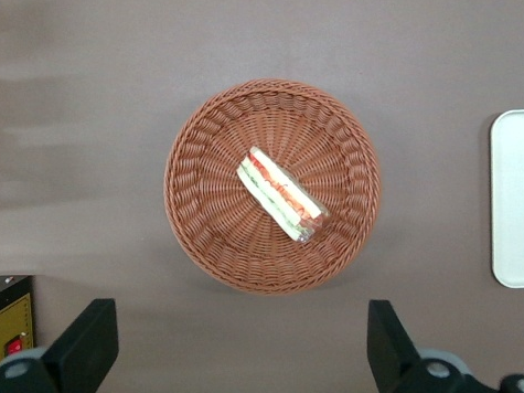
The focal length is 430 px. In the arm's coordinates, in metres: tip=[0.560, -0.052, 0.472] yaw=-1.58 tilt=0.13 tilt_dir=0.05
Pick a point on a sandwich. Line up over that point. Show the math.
Sandwich: pixel (280, 194)
Going straight down, the gripper lands at: (269, 198)
Offset right in the picture ≈ 0.015 m
Offset up in the picture ≈ 0.006 m
Picture right, in the arm's axes = (cos(yaw), sin(yaw)) = (cos(-1.58), sin(-1.58)) = (-0.009, -1.000)
Picture up, in the arm's axes = (-sin(yaw), cos(yaw)) = (1.000, -0.009)
Move = offset right × picture right + offset up × picture up = 0.015 × (-0.009, -1.000) + 0.006 × (1.000, -0.009) = (0.006, -0.015) m
Goal = tip + move = (0.560, -0.052) + (0.006, -0.015) = (0.566, -0.067) m
Length of the move = √(0.006² + (-0.015)²) = 0.016 m
Lined up before moving (within 0.02 m)? 0.016 < 0.02, so yes
